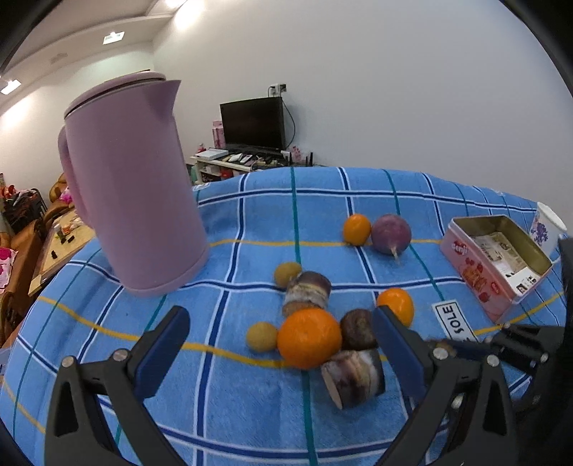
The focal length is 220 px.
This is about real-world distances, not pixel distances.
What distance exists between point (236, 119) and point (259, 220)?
1853 millimetres

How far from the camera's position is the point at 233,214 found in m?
0.312

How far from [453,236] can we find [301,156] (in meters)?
1.439

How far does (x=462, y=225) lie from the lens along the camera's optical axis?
0.239 meters

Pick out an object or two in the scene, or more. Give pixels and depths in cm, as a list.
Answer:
- big orange (309, 339): 13.9 cm
- lilac kettle (133, 186): 16.0 cm

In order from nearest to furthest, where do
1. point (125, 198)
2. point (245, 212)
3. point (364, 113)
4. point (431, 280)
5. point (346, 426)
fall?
point (346, 426) → point (125, 198) → point (431, 280) → point (245, 212) → point (364, 113)

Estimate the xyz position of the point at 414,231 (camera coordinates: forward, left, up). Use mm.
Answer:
(280, -198, 20)

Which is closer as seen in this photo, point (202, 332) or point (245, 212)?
point (202, 332)

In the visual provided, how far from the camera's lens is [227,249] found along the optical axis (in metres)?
0.275

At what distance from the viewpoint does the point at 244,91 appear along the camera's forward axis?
1687 mm

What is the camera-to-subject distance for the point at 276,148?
1.641m

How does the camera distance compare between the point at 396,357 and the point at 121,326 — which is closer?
the point at 396,357

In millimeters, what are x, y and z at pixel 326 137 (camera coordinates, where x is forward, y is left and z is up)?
(1432, -338, 783)

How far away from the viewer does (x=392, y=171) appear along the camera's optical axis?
1.055 feet

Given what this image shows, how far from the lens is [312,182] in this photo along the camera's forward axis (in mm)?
313

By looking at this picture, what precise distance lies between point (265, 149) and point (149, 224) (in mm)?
1709

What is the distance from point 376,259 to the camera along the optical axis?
248mm

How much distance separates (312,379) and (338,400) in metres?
0.033
